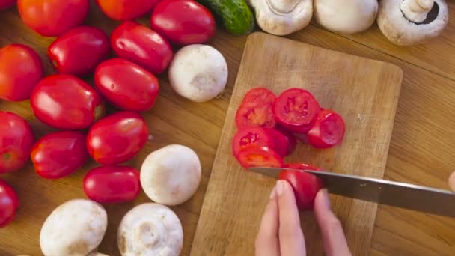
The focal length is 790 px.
<question>Give me the range from the camera to point <71, 1>.
A) 0.171 m B) 0.443 m C) 0.276 m D) 0.711 m</question>
<answer>D)</answer>
<question>What is the depth value of the whole red tomato located at <66, 102>?
A) 0.687 m B) 1.112 m</question>
<answer>A)</answer>
<question>So how far away from us is the white mushroom located at <170, 174> in this picture?
A) 0.337 m B) 0.693 m</question>
<answer>B)</answer>
<question>Estimate depth: point <380, 92>.
A) 0.345 m B) 0.731 m</question>
<answer>B)</answer>
<question>The sliced tomato located at <259, 157> — depth?
A) 0.690 m B) 1.341 m</question>
<answer>A)</answer>
<question>What is the distance between the sliced tomato located at <259, 157> and the whole red tomato located at <66, 102>, measured point to point?
A) 0.278 m B) 0.441 m C) 0.175 m D) 0.698 m</question>
<answer>C)</answer>
<question>distance from camera to point <42, 174>?
A) 0.697 m B) 0.397 m</question>
<answer>A)</answer>
<question>Distance of point <273, 69> from the lens?
A) 1.353 m B) 0.736 m</question>
<answer>B)</answer>
